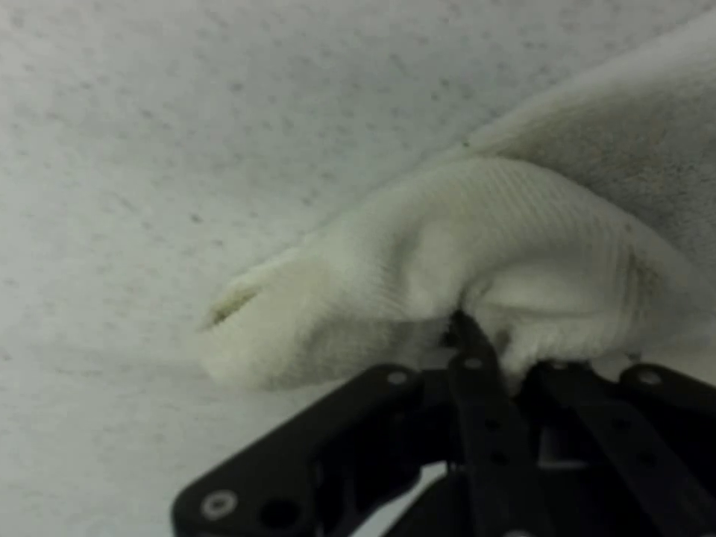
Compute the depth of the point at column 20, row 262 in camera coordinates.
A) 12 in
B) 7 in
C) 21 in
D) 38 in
B) 7 in
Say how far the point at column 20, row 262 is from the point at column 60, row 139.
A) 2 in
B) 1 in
A) 2 in
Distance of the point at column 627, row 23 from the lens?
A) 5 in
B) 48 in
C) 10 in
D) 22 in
A) 5 in
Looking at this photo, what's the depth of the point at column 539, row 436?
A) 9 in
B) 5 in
B) 5 in
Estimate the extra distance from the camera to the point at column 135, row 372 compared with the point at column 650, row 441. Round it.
4 in
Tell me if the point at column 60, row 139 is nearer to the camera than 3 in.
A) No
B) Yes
A) No
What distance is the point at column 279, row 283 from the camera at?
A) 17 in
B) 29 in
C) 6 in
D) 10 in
C) 6 in
